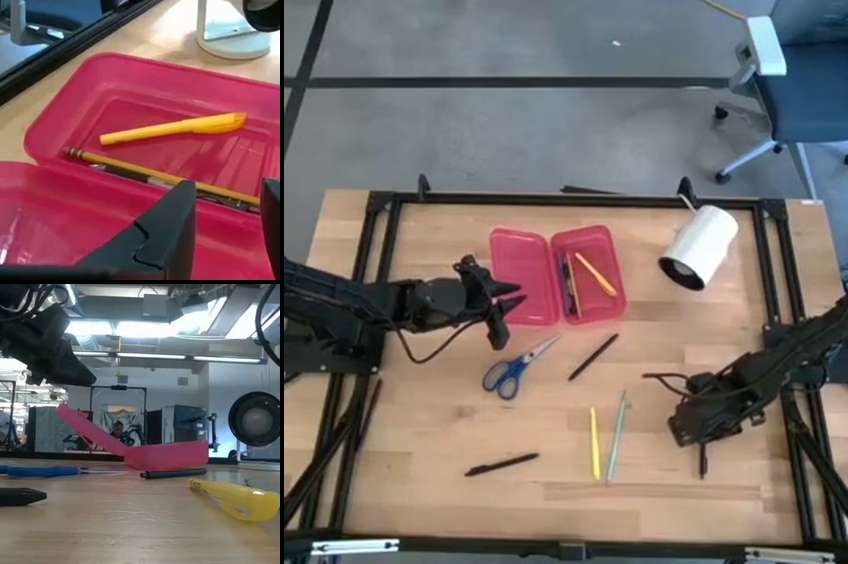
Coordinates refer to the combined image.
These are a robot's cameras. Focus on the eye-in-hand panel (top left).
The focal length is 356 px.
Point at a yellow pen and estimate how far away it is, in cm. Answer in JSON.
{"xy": [176, 129], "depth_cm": 33.0}
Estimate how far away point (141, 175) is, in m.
0.296
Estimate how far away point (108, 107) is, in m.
0.364
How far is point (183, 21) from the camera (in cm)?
52.9
